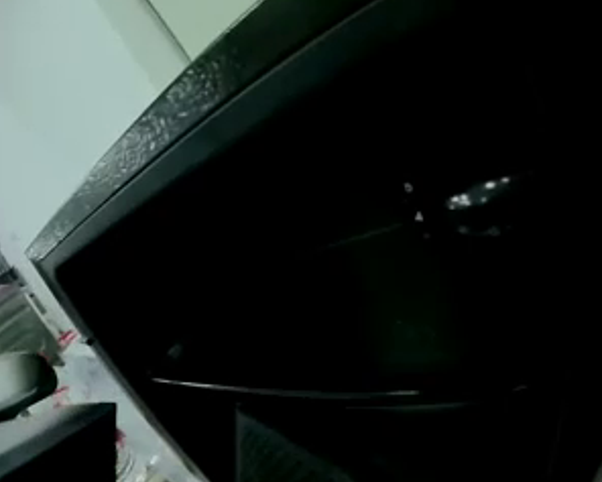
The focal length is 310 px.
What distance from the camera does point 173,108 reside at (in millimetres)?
106

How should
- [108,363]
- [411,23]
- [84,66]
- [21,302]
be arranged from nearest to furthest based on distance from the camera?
[411,23] → [108,363] → [84,66] → [21,302]

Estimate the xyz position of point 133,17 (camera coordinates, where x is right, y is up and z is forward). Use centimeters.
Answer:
(-46.0, 73.2, 74.4)

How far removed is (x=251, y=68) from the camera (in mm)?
94

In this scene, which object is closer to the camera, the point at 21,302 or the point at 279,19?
the point at 279,19

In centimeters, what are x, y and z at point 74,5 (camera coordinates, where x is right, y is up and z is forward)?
(-64.1, 80.0, 65.4)

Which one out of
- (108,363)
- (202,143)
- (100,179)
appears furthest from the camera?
(108,363)

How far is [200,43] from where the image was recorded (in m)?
0.85

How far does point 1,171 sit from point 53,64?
108.6cm

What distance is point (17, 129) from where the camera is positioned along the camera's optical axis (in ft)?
3.35

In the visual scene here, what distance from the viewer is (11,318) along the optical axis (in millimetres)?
1125

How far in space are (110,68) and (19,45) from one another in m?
0.62

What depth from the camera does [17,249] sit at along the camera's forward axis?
5.454 feet

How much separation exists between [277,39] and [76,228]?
16.5cm

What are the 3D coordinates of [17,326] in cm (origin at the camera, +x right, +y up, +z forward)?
(-151.2, -49.5, 114.3)

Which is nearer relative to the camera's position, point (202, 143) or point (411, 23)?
point (411, 23)

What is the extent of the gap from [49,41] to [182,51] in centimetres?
52.6

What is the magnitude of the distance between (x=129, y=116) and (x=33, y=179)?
0.91 m

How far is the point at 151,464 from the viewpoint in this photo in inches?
36.01

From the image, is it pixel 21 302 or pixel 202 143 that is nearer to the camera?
pixel 202 143

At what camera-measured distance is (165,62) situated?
2.653ft

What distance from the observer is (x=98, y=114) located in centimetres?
85.7

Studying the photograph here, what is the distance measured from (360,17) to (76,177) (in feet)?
4.52
